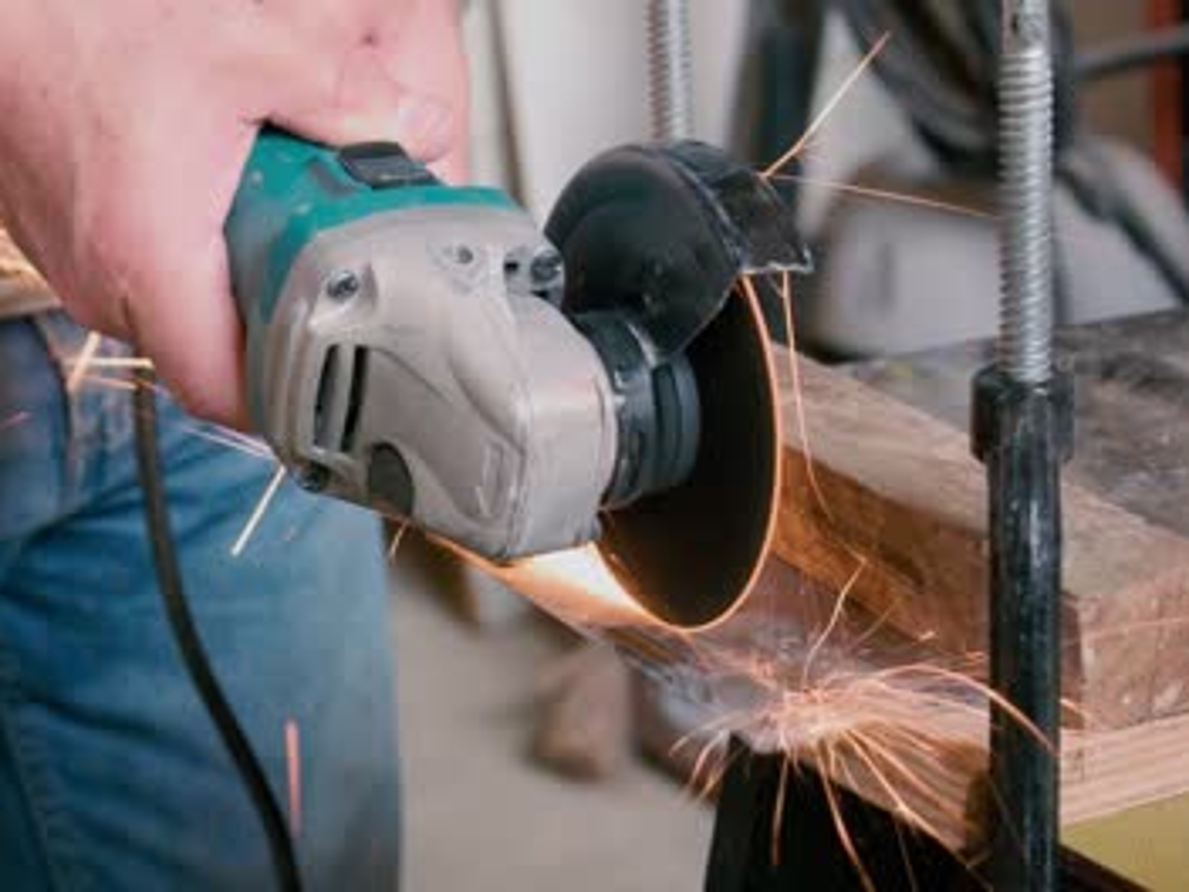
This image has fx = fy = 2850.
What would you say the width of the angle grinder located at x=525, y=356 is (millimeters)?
Just about 106 millimeters.
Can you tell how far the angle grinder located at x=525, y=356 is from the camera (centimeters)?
The depth is 70.7 centimeters.
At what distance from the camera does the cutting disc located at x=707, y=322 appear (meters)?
0.749 meters or so.
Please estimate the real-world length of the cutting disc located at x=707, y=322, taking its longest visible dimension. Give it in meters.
Roughly 0.128 meters.
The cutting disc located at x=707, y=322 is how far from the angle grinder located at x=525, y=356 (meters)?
My estimate is 0.066 meters.
